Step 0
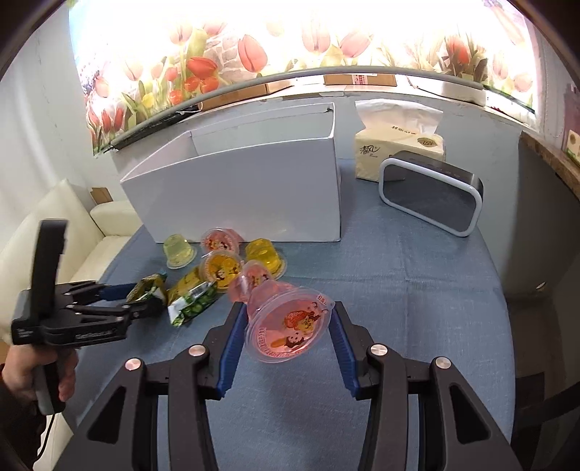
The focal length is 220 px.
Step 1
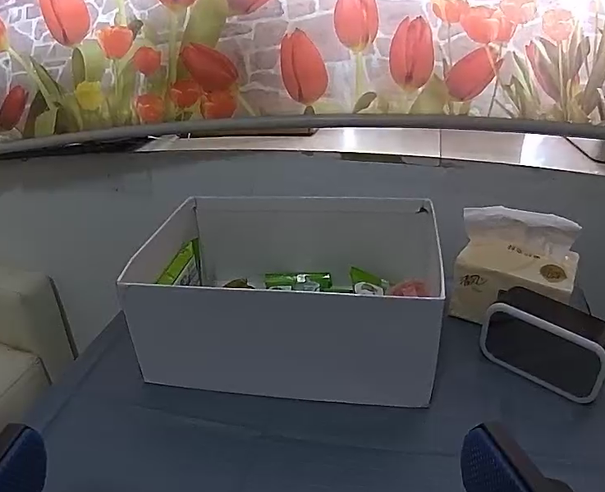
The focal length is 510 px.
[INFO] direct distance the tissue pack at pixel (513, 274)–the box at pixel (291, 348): 0.245 m
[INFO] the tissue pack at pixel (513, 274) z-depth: 0.493 m
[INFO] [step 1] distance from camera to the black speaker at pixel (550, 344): 0.427 m
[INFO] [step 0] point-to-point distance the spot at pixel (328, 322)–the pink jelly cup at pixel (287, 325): 0.026 m
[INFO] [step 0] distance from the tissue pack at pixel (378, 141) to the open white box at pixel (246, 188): 0.201 m
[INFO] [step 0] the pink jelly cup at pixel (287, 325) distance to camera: 0.103 m
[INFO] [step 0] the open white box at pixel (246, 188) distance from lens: 0.216 m
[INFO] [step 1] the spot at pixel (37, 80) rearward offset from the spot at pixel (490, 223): 0.207 m
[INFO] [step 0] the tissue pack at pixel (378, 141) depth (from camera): 0.268 m
